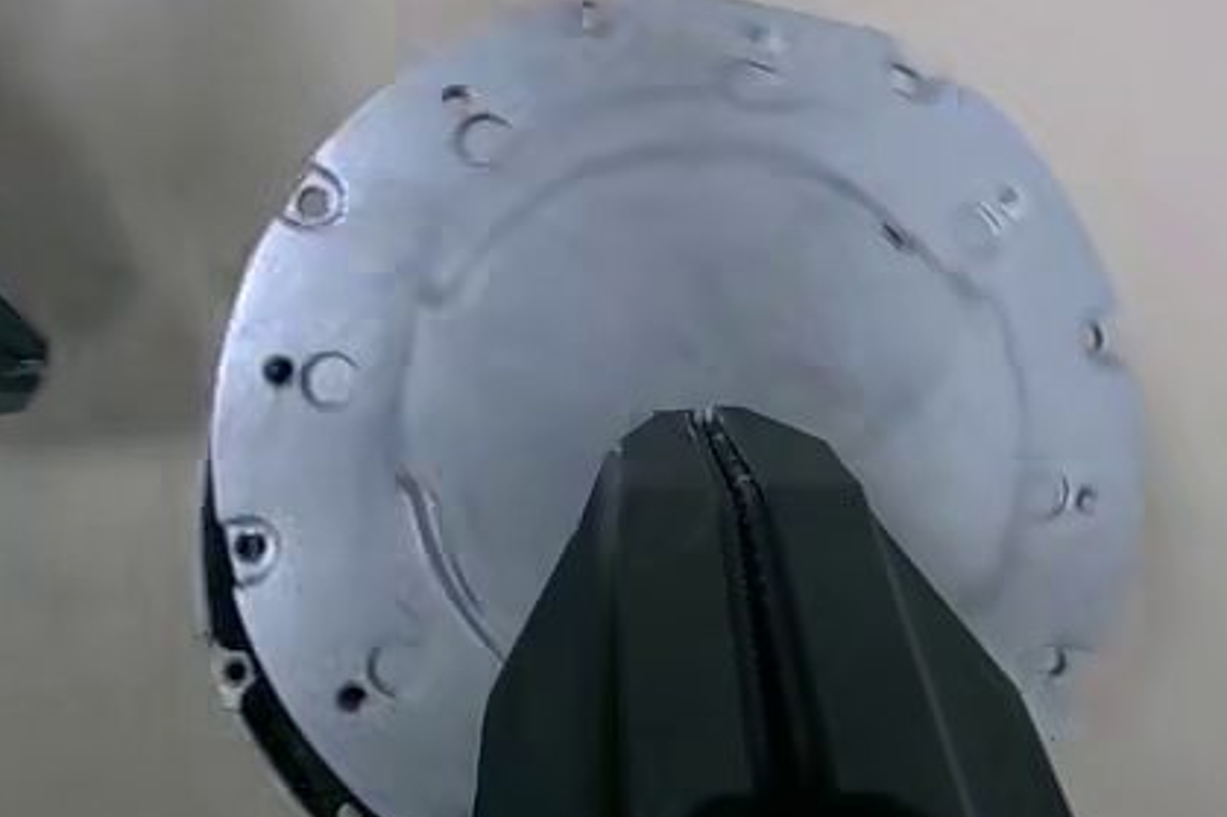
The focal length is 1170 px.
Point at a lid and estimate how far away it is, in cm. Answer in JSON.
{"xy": [672, 379], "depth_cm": 10.5}
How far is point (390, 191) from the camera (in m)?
0.108
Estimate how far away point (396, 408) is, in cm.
10.3
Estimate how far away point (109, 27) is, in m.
0.182
